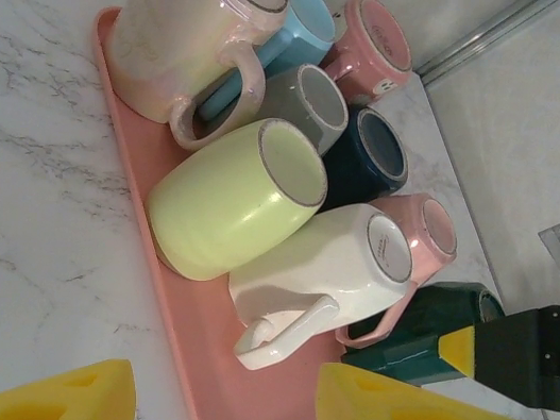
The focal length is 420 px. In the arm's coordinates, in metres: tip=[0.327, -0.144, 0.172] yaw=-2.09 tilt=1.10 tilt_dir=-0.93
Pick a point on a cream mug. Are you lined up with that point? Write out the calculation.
Cream mug: at (168, 50)
Spot straight below the gripper: (37, 416)
Offset right in the image ≈ 0.021 m
Offset up in the image ≈ 0.217 m
Image right, in the arm's axes = (cos(yaw), sin(yaw)) = (cos(-2.09), sin(-2.09)) = (-0.496, -0.868)
Image up, in the arm's axes = (-sin(yaw), cos(yaw)) = (0.868, -0.496)
Move = offset right · image right + offset up · image up = 0.021 · (-0.496, -0.868) + 0.217 · (0.868, -0.496) = (0.178, -0.126) m
Goal = tip + move = (0.327, -0.144) + (0.178, -0.126) = (0.505, -0.270) m
Distance to move = √(0.178² + (-0.126)²) = 0.218 m
Lined up (within 0.02 m)? 0.218 ≥ 0.02, so no
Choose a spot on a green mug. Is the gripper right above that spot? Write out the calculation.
Green mug: at (243, 191)
Spot straight below the gripper: (37, 416)
Offset right in the image ≈ 0.063 m
Offset up in the image ≈ 0.113 m
Image right, in the arm's axes = (cos(yaw), sin(yaw)) = (cos(-2.09), sin(-2.09)) = (-0.496, -0.868)
Image up, in the arm's axes = (-sin(yaw), cos(yaw)) = (0.868, -0.496)
Move = offset right · image right + offset up · image up = 0.063 · (-0.496, -0.868) + 0.113 · (0.868, -0.496) = (0.067, -0.111) m
Goal = tip + move = (0.327, -0.144) + (0.067, -0.111) = (0.394, -0.255) m
Distance to move = √(0.067² + (-0.111)²) = 0.130 m
Lined up (within 0.02 m)? 0.130 ≥ 0.02, so no
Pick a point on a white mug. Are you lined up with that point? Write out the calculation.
White mug: at (341, 270)
Spot straight below the gripper: (37, 416)
Offset right in the image ≈ 0.125 m
Offset up in the image ≈ 0.080 m
Image right, in the arm's axes = (cos(yaw), sin(yaw)) = (cos(-2.09), sin(-2.09)) = (-0.496, -0.868)
Image up, in the arm's axes = (-sin(yaw), cos(yaw)) = (0.868, -0.496)
Move = offset right · image right + offset up · image up = 0.125 · (-0.496, -0.868) + 0.080 · (0.868, -0.496) = (0.007, -0.148) m
Goal = tip + move = (0.327, -0.144) + (0.007, -0.148) = (0.334, -0.292) m
Distance to move = √(0.007² + (-0.148)²) = 0.148 m
Lined up (within 0.02 m)? 0.148 ≥ 0.02, so no
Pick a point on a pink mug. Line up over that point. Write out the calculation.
Pink mug: at (423, 220)
Spot straight below the gripper: (37, 416)
Offset right in the image ≈ 0.209 m
Offset up in the image ≈ 0.136 m
Image right, in the arm's axes = (cos(yaw), sin(yaw)) = (cos(-2.09), sin(-2.09)) = (-0.496, -0.868)
Image up, in the arm's axes = (-sin(yaw), cos(yaw)) = (0.868, -0.496)
Move = offset right · image right + offset up · image up = 0.209 · (-0.496, -0.868) + 0.136 · (0.868, -0.496) = (0.014, -0.249) m
Goal = tip + move = (0.327, -0.144) + (0.014, -0.249) = (0.341, -0.393) m
Distance to move = √(0.014² + (-0.249)²) = 0.249 m
Already lined up (within 0.02 m)? 0.249 ≥ 0.02, so no
